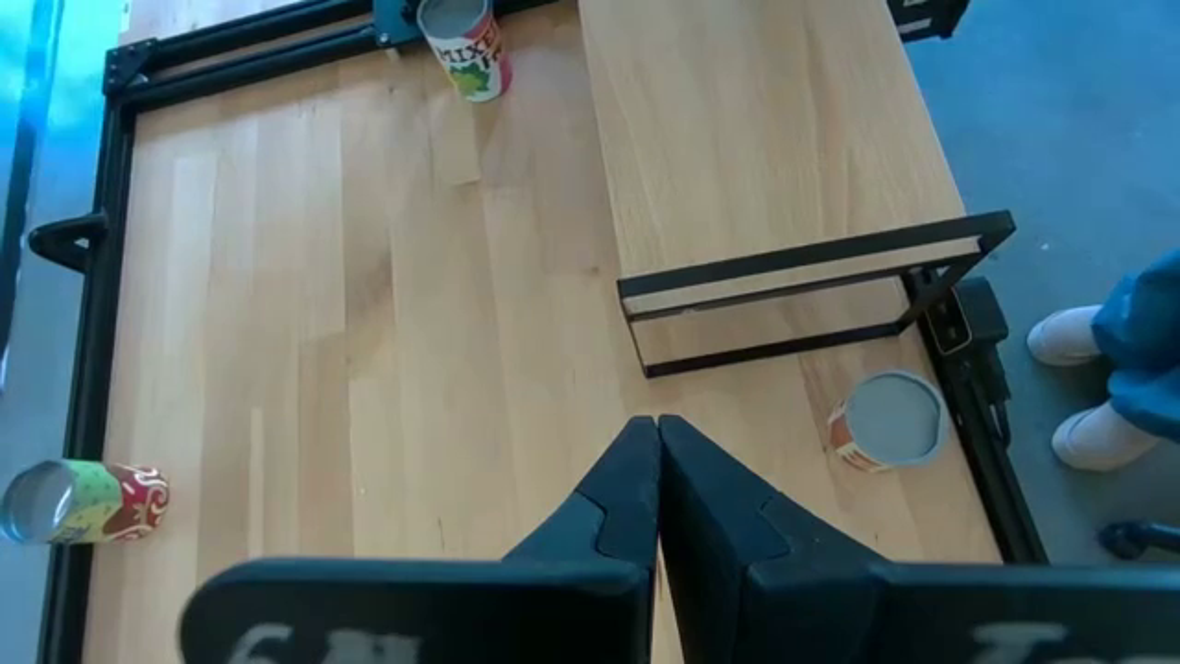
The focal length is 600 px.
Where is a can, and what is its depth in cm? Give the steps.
Position in the image: (76, 500)
Edges: (84, 462), (84, 541)
Size in the image = 541 − 462 = 79 px
Real size ≈ 6.1 cm
Distance from the camera = focal length × real size ÷ size in the image = 600 × 6.1 ÷ 79 = 46.3 cm
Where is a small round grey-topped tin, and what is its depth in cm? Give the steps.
Position in the image: (891, 421)
Edges: (880, 372), (895, 465)
Size in the image = √((895 − 880)² + (465 − 372)²) = 94 px
Real size ≈ 6.2 cm
Distance from the camera = focal length × real size ÷ size in the image = 600 × 6.2 ÷ 94 = 39.6 cm
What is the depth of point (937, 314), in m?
0.439
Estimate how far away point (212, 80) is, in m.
0.645
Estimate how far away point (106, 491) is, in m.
0.463
